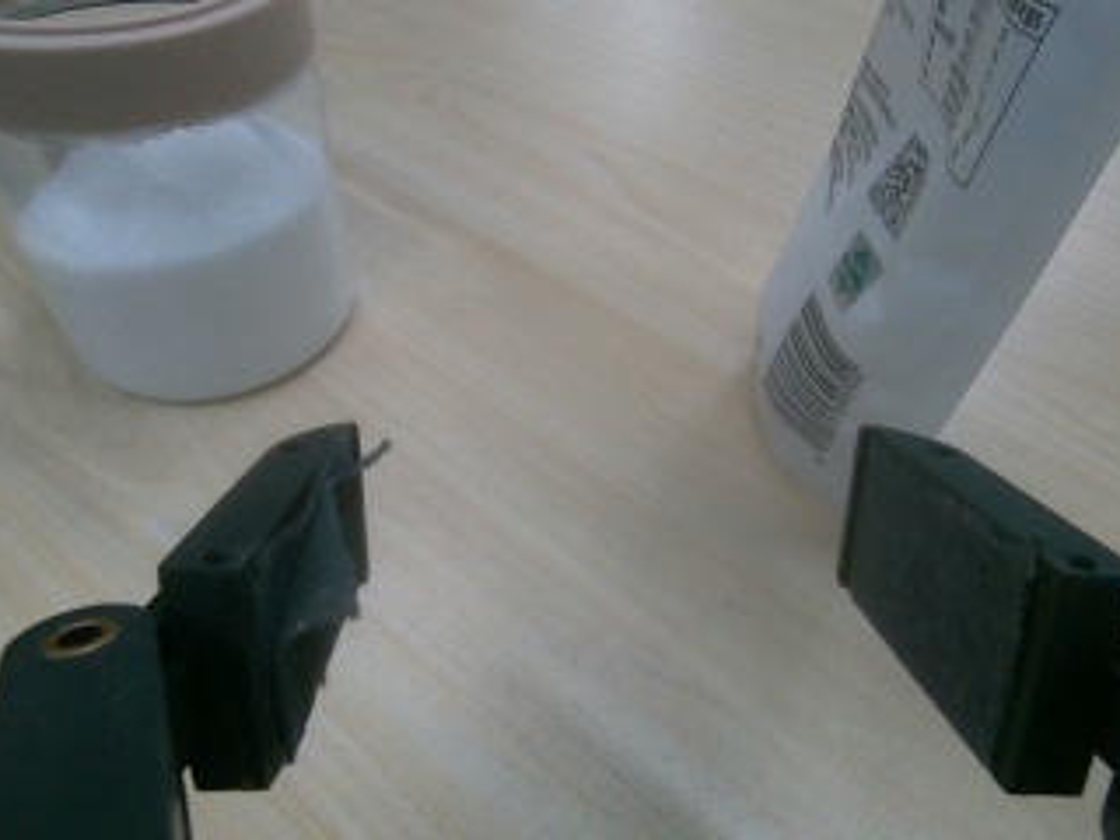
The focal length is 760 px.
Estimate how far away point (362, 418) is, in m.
0.200
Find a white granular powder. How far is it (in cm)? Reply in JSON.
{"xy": [176, 229], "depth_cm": 16.4}
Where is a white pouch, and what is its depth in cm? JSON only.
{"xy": [1002, 82], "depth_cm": 11.0}
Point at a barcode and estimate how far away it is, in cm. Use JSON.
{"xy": [817, 376], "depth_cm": 16.7}
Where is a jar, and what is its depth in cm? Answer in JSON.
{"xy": [134, 113], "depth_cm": 14.1}
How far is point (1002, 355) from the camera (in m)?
0.228
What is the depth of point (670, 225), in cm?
26.7
